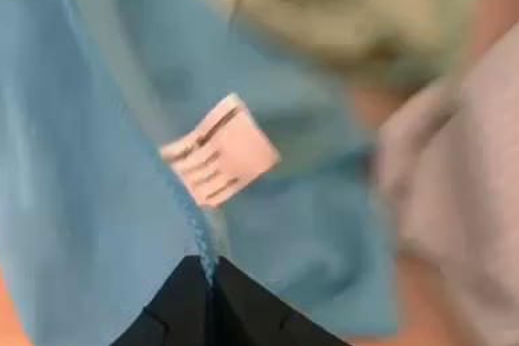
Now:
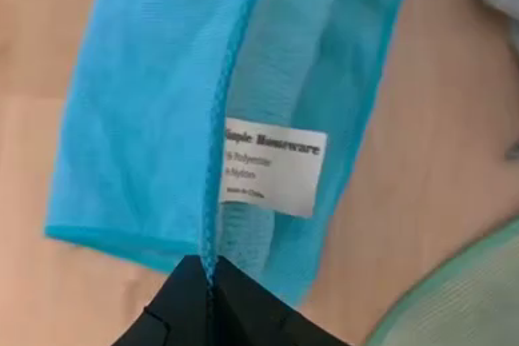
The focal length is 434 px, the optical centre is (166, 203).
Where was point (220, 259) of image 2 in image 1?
on the gripper
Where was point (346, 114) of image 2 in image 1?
hidden
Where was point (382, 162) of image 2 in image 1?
out of view
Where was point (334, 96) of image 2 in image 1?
hidden
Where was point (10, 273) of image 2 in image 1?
out of view
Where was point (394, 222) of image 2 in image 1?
out of view
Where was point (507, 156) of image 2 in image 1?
out of view
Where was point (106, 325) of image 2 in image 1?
out of view
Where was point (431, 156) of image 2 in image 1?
out of view
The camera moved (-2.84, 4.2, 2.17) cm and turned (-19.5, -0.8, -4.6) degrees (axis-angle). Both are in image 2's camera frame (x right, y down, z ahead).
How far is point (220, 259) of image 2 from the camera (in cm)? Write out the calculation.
In image 1: it moves with the camera, so can't triangulate
Depth ≈ 10.3 cm
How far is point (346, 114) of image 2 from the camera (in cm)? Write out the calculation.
In image 1: hidden, so can't triangulate
Depth ≈ 21.5 cm
